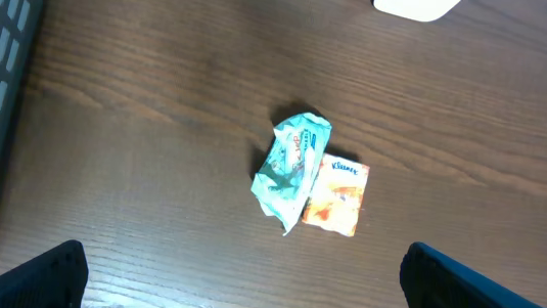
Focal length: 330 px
### What is the length of the teal packet at its widest or tallest, whichever is longer?
1. 0.11 metres
2. 0.07 metres
1

### How wide do my fingers need to spread to hold the teal packet?
1. 0.02 metres
2. 0.07 metres
3. 0.03 metres
4. 0.05 metres
4

### Compute the depth of the teal packet in camera coordinates.
1. 0.31 metres
2. 1.35 metres
3. 0.15 metres
4. 0.65 metres
1

